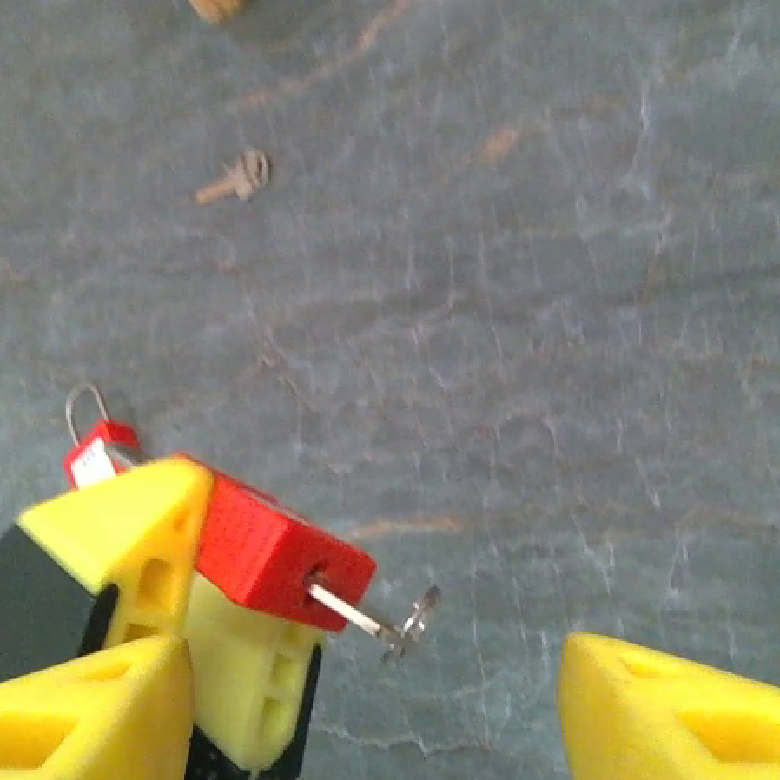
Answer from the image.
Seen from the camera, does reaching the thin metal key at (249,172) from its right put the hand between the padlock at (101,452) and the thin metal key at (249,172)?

no

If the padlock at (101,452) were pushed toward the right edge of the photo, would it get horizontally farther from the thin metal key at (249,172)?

no

